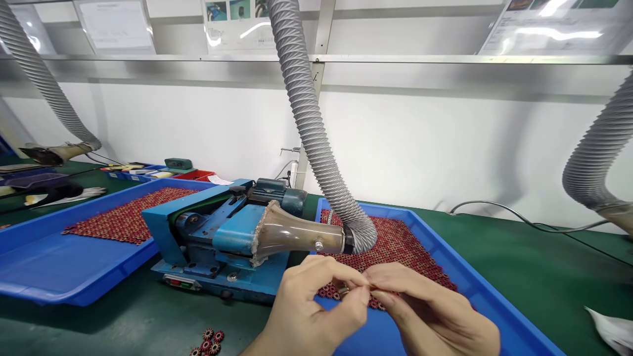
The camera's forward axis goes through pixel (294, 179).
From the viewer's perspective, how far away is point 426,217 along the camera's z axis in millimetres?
819

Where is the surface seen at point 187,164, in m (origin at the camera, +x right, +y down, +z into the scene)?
(-0.671, -0.123, 0.973)

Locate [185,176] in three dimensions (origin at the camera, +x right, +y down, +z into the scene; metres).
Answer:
(-0.646, -0.027, 0.926)

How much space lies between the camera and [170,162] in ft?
3.129

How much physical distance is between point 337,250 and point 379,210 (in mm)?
435

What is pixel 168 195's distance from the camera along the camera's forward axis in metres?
0.728

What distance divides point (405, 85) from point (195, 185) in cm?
108.9

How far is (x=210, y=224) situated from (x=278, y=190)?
0.245 metres

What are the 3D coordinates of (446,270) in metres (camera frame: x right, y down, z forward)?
(0.403, 0.315, 0.407)

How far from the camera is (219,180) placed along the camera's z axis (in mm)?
507

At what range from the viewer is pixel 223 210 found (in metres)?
0.367

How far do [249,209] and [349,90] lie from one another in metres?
0.724

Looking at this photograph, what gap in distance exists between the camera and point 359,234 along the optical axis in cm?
31.9

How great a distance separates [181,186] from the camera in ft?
2.582

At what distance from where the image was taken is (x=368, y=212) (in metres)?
0.649

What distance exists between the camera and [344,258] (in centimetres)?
43.2

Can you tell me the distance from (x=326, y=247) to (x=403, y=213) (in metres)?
0.499

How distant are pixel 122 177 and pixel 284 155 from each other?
3.100ft
